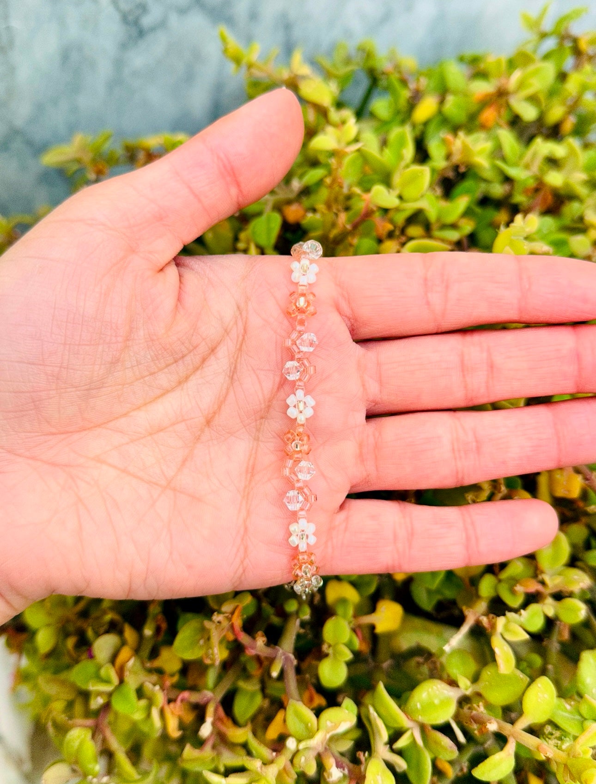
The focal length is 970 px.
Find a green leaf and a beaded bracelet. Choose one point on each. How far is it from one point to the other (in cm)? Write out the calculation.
Green leaf: pixel (432, 702), depth ≈ 21.6 cm
Beaded bracelet: pixel (301, 415), depth ≈ 23.9 cm
Difference across the image ≈ 7.0 cm
Depth difference = 23.9 - 21.6 = 2.3 cm
Straight-line distance = sqrt(difference across the image^2 + depth difference^2) = sqrt(7.0^2 + 2.3^2) = 7.4 cm
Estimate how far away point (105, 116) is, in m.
0.30
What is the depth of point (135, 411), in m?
0.24
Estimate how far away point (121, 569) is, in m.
0.23
